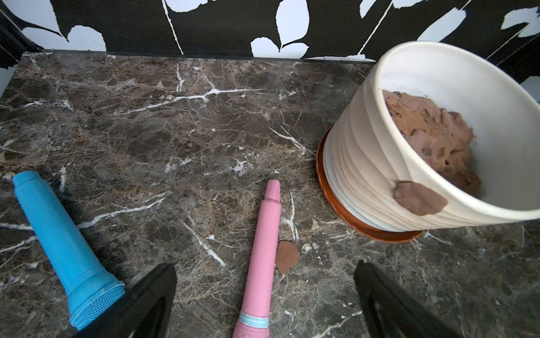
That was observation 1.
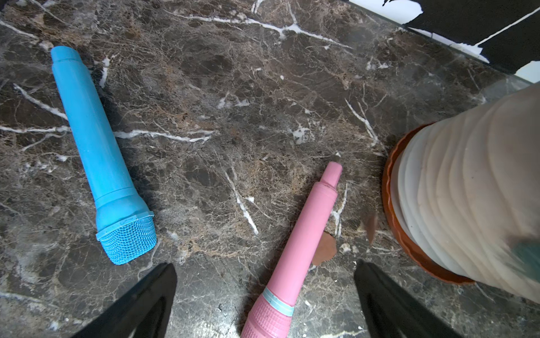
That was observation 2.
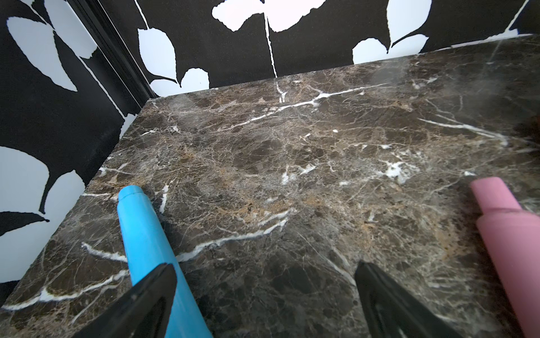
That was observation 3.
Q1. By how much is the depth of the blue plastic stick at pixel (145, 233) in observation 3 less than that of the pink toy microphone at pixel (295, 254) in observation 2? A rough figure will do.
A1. 0.05m

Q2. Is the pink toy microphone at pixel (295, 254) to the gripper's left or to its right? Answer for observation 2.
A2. right

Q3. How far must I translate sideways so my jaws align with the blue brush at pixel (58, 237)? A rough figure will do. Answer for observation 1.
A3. 0.25m to the left

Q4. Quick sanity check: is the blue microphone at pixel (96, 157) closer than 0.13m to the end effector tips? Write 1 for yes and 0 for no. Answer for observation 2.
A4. 0

